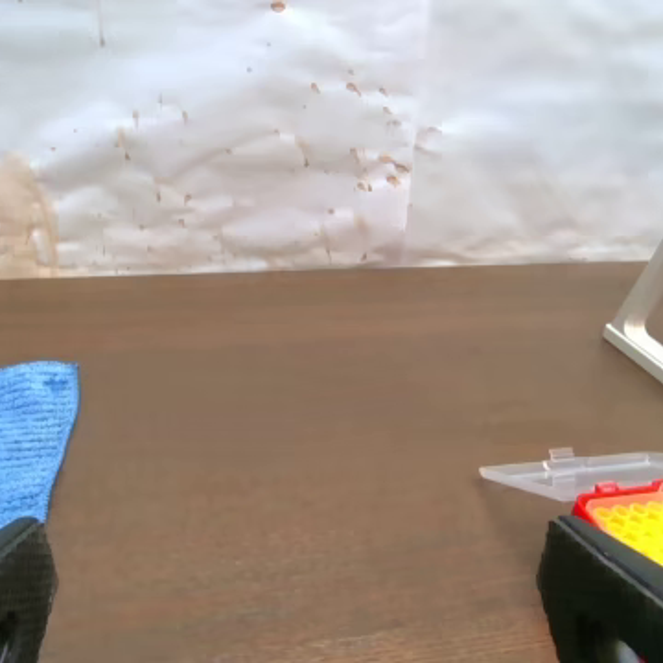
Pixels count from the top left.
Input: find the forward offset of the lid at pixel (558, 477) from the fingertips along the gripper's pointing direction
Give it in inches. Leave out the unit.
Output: 9.0
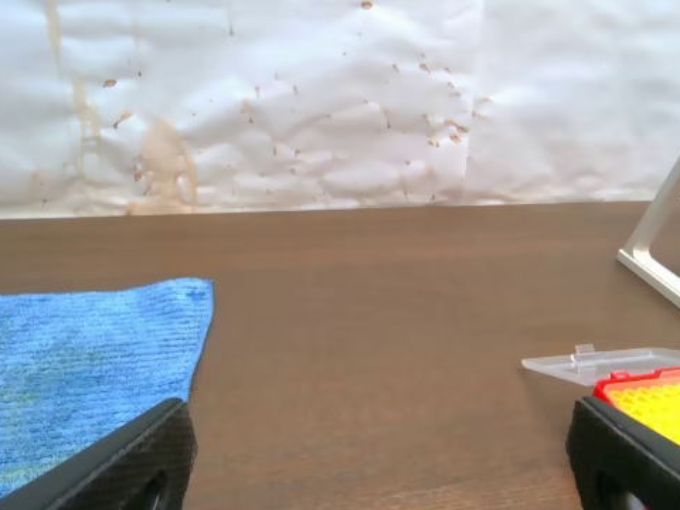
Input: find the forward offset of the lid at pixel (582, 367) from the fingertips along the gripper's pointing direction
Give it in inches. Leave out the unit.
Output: 9.0
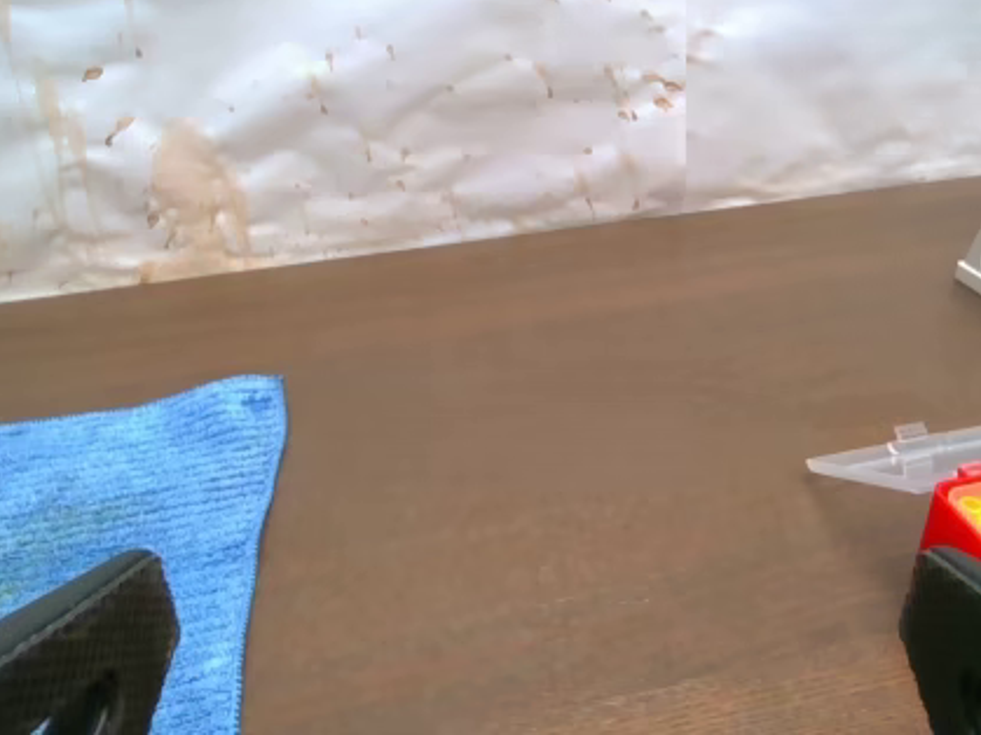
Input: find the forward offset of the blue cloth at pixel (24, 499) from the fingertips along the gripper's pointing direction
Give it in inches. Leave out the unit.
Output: 8.0
